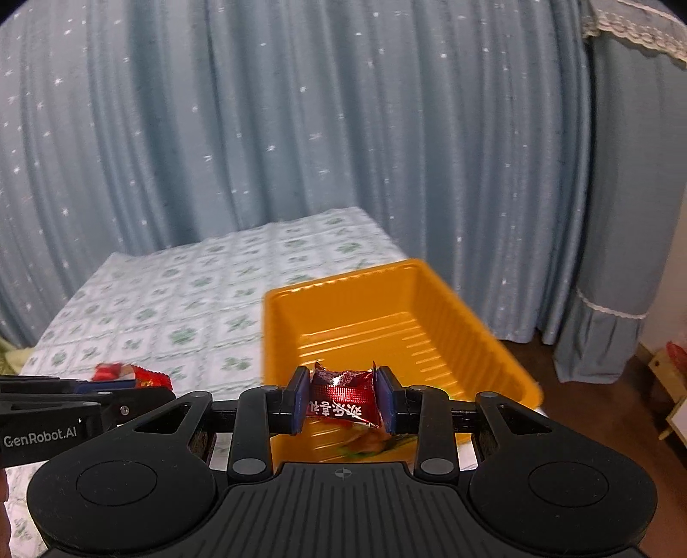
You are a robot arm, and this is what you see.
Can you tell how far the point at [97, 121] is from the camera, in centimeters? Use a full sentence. Seen from the camera, the point at [97, 121] lies at a depth of 62.4 cm.
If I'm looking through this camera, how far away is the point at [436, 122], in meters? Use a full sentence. The estimated depth of the point at [436, 122] from the camera is 0.809 m.
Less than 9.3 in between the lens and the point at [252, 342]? no
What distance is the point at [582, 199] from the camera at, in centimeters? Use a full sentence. Seen from the camera, the point at [582, 199] lies at a depth of 90.7 cm.
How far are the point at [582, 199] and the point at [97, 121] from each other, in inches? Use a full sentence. distance from the point at [582, 199] to the point at [97, 121] is roughly 63.9 in
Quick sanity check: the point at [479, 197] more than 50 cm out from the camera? yes
